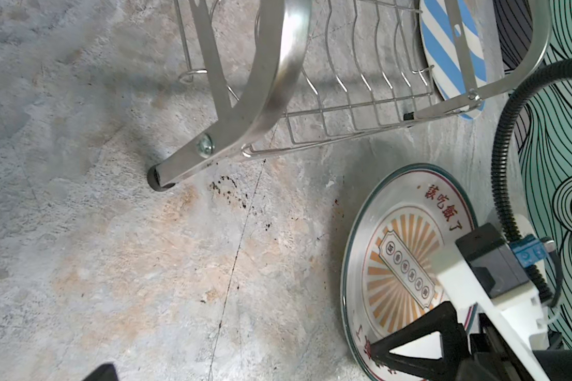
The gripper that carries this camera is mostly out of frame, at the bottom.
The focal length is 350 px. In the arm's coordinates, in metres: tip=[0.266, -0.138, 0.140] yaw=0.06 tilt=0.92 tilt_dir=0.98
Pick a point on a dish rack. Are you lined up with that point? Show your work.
Dish rack: pixel (292, 75)
Where the gripper would land if lowered straight down: (135, 319)
Gap right in the image ≈ 0.003 m
Gap up in the image ≈ 0.084 m
Image right, in the arm's axes = (cos(yaw), sin(yaw)) = (cos(0.06), sin(0.06)) = (0.998, 0.060)
Image up, in the arm's axes = (-sin(yaw), cos(yaw)) = (-0.060, 0.998)
Move = gap right · image right + gap up · image up = 0.003 · (0.998, 0.060) + 0.084 · (-0.060, 0.998) = (-0.002, 0.084) m
Target = tip + move = (0.266, -0.138) + (-0.002, 0.084) = (0.264, -0.054) m
Distance to move = √((-0.002)² + 0.084²) = 0.084 m
Lined up (within 0.02 m)? 0.084 ≥ 0.02, so no
